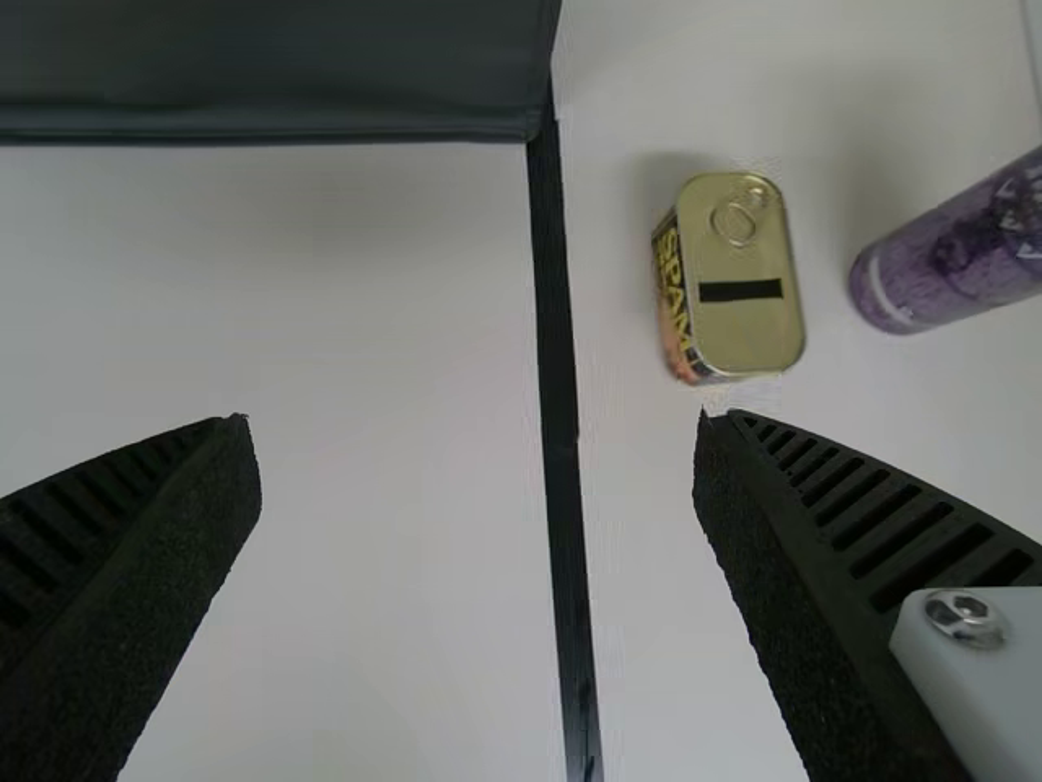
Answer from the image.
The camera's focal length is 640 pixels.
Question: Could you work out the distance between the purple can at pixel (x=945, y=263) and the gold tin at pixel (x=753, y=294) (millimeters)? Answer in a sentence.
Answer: It's about 87 millimetres.

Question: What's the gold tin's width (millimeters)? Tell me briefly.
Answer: 65 millimetres or so.

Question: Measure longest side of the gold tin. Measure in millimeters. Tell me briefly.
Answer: Looks like 101 millimetres.

